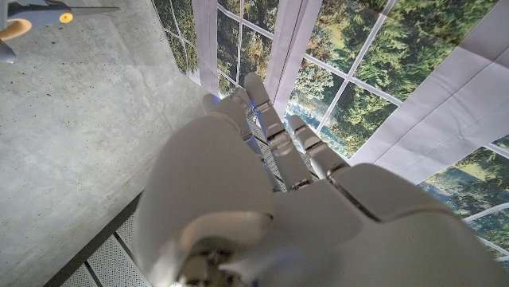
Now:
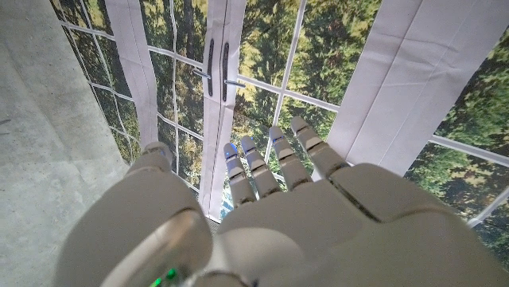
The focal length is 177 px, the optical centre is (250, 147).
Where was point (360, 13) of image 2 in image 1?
out of view
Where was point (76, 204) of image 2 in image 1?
[146, 108]
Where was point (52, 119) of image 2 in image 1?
[113, 17]
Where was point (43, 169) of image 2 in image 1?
[116, 71]
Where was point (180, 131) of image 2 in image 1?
[245, 28]
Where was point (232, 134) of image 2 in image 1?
[315, 28]
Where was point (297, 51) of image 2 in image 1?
out of view
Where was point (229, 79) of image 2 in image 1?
out of view
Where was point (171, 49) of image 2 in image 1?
out of view
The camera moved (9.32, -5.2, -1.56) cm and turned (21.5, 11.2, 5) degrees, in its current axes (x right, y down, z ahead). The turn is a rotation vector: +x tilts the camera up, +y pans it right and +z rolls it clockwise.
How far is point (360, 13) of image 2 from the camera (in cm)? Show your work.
Same point in image 1: out of view, so can't triangulate
Depth by eye ≈ 28.2 cm
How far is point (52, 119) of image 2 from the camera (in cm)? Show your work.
Same point in image 1: (113, 17)
Lens distortion: small, but non-square pixels can throw off triangulation
Depth by eye ≈ 77.8 cm
